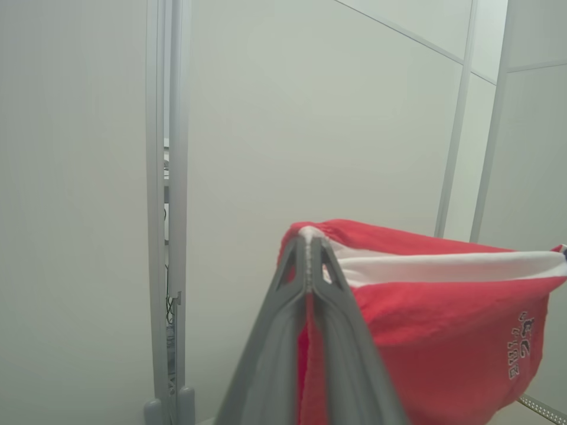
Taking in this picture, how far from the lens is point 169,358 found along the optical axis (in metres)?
0.637

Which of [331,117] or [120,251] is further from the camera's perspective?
[331,117]

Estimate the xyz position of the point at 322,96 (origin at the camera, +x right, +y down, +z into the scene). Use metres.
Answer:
(0.093, -0.271, 0.685)

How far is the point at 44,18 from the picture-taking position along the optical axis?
463 millimetres

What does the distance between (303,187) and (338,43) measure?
1.125 feet

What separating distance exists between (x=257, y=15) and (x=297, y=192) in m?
0.369

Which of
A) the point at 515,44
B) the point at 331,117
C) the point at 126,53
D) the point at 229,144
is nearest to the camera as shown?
the point at 126,53

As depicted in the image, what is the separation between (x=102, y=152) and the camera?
52.6 cm

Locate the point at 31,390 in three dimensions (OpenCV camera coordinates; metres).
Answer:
(-0.467, 0.330, 0.544)

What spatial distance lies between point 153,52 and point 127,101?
0.310 feet

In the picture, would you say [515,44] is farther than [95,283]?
Yes

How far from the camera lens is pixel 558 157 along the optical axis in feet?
2.409

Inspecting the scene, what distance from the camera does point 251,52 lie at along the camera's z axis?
596 mm

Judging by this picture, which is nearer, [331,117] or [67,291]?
[67,291]

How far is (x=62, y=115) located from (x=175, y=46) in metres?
0.216

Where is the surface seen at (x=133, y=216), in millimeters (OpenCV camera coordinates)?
(-274, 9, 560)

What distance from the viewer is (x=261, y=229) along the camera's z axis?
2.204 ft

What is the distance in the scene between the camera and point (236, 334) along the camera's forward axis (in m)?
0.708

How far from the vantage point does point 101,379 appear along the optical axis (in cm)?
60.5

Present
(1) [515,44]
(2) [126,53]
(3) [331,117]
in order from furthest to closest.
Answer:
(1) [515,44]
(3) [331,117]
(2) [126,53]

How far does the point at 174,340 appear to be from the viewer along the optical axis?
631 mm

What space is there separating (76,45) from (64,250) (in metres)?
0.336

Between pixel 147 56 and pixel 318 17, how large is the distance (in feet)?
1.203
